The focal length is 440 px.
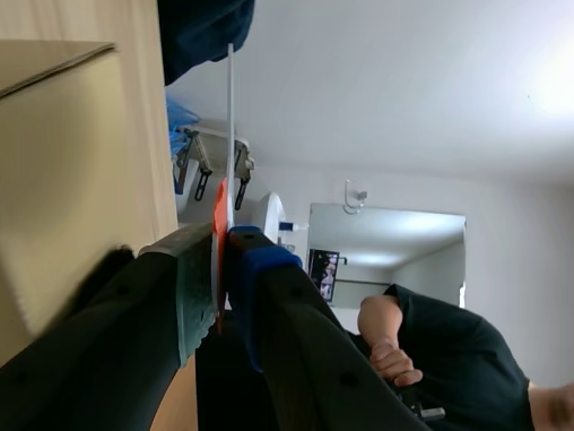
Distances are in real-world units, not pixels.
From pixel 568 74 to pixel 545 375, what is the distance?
152.1 cm

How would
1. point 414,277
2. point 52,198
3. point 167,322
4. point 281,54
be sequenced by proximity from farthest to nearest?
1. point 414,277
2. point 281,54
3. point 52,198
4. point 167,322

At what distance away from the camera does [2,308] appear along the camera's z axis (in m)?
0.141

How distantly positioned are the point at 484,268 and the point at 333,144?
1043 millimetres

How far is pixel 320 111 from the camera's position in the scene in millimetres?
1918

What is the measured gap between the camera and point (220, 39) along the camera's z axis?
0.643 metres

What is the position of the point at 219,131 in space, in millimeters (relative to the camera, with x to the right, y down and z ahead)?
(-322, -398, 2110)

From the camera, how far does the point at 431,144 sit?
2091 millimetres

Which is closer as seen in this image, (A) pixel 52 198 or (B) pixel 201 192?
(A) pixel 52 198

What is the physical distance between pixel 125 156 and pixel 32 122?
0.067 metres

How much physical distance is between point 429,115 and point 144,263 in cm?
191.3

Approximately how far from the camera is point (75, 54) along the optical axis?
172 millimetres

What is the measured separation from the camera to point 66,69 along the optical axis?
0.161 m

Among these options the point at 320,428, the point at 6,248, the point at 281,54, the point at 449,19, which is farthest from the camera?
the point at 281,54

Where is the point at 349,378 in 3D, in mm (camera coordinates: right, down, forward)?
(10, 25, 67)

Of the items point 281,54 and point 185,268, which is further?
point 281,54

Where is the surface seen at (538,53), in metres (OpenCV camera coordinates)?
(0.789, -0.508, 1.428)

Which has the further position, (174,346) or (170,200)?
(170,200)

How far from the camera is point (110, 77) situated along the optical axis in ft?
0.618

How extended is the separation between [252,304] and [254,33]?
1.504 metres

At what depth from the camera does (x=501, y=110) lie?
69.02 inches

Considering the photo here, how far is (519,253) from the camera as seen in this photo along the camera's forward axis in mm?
2363

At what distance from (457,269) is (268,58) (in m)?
1.563
